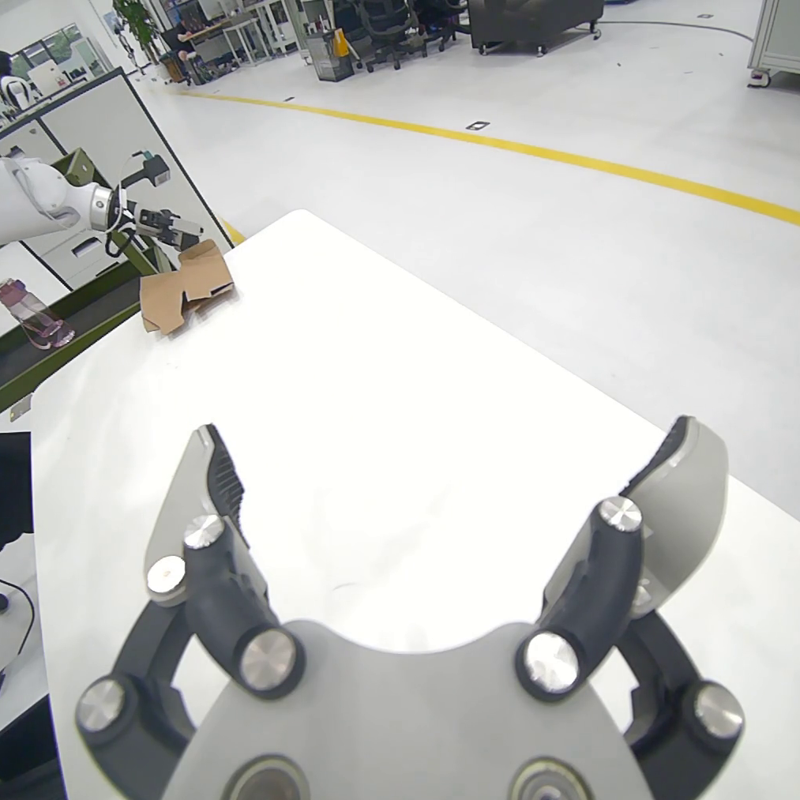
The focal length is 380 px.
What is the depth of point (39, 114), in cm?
109.7
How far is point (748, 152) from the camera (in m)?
1.617
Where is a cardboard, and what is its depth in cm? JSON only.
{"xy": [203, 276], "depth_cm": 61.8}
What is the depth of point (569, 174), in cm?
176.4
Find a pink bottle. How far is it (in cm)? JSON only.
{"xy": [48, 331], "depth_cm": 85.5}
